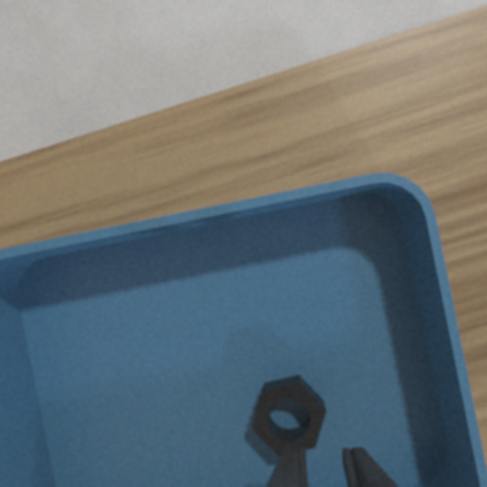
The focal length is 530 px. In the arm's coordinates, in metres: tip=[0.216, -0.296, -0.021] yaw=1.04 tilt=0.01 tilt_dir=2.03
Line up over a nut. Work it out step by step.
Nut: pixel (284, 434)
Where the gripper would land: (317, 416)
Error right in the picture ≈ -0.013 m
Error up in the picture ≈ -0.010 m
Picture right, in the arm's axes = (cos(yaw), sin(yaw)) = (cos(1.04), sin(1.04)) = (0.506, 0.862)
Picture up, in the arm's axes = (-sin(yaw), cos(yaw)) = (-0.862, 0.506)
Move = error right × picture right + error up × picture up = -0.013 × (0.506, 0.862) + (-0.010) × (-0.862, 0.506) = (0.002, -0.016) m
Goal = tip + move = (0.216, -0.296) + (0.002, -0.016) = (0.218, -0.312) m
Length of the move = √(0.002² + (-0.016)²) = 0.016 m
Lined up before moving (within 0.02 m)? 0.016 < 0.02, so yes
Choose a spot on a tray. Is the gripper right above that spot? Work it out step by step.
Tray: pixel (207, 338)
Where the gripper would land: (317, 416)
Error right in the picture ≈ -0.044 m
Error up in the picture ≈ 0.028 m
Picture right, in the arm's axes = (cos(yaw), sin(yaw)) = (cos(1.04), sin(1.04)) = (0.506, 0.862)
Picture up, in the arm's axes = (-sin(yaw), cos(yaw)) = (-0.862, 0.506)
Move = error right × picture right + error up × picture up = -0.044 × (0.506, 0.862) + 0.028 × (-0.862, 0.506) = (-0.046, -0.024) m
Goal = tip + move = (0.216, -0.296) + (-0.046, -0.024) = (0.170, -0.320) m
Length of the move = √((-0.046)² + (-0.024)²) = 0.052 m
Lined up (within 0.02 m)? 0.052 ≥ 0.02, so no
